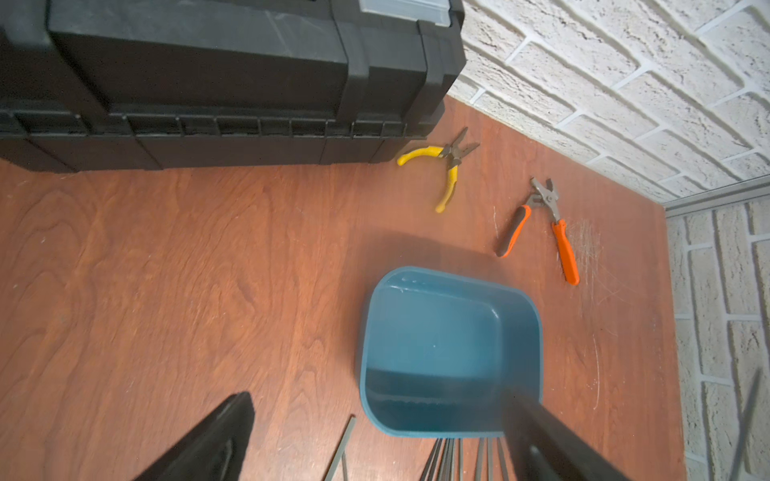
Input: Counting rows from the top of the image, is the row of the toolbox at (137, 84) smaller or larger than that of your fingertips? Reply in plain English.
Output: The row number is smaller for the toolbox at (137, 84).
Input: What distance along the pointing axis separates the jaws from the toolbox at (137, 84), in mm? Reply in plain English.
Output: Looking down the gripper's axis, the fingertips are behind the toolbox at (137, 84) by 151 mm.
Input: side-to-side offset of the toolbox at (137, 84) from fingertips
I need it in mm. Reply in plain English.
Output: Laterally, the toolbox at (137, 84) lies away from the gripper tips by 165 mm to the left.
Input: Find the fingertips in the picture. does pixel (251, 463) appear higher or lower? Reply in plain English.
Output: Pixel (251, 463) is lower in the picture.
